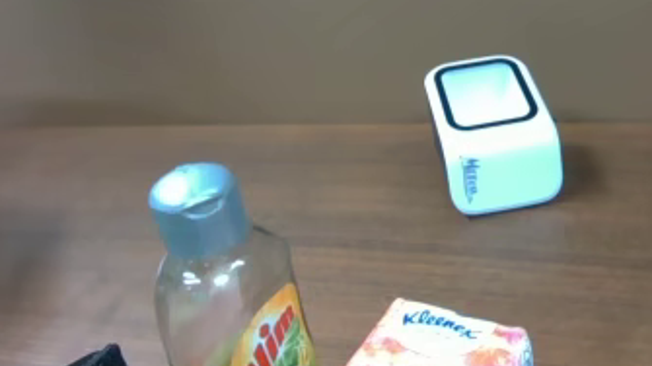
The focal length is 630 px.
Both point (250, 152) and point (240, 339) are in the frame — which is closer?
point (240, 339)

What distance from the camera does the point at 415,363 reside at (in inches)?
8.09

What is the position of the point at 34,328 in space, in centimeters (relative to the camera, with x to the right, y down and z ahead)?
(-19.6, 9.9, 47.6)

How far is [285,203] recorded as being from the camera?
56.4 cm

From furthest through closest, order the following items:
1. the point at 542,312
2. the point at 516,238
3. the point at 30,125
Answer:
the point at 30,125 → the point at 516,238 → the point at 542,312

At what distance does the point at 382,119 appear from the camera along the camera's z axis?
0.685 metres

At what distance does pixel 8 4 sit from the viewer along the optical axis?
0.821m

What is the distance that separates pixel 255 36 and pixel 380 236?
31.5cm

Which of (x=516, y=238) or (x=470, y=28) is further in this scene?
(x=470, y=28)

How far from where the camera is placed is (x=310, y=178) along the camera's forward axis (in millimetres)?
597

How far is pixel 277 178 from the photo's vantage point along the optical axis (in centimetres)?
61.2

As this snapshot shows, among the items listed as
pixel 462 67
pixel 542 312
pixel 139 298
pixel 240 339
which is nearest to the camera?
pixel 240 339

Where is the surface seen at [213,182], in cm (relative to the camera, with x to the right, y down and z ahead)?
(-4.0, -0.1, 24.0)

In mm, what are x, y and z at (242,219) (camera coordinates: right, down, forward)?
(-30, 13, 248)

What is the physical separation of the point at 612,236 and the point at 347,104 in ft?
1.145

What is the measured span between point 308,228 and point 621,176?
259mm

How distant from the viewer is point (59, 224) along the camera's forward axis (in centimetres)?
61.5

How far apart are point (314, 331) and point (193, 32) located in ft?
1.441

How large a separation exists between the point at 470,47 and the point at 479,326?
0.437 meters

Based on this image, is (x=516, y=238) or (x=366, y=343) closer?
(x=366, y=343)

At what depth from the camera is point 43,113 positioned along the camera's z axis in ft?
2.935

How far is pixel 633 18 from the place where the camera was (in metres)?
0.522
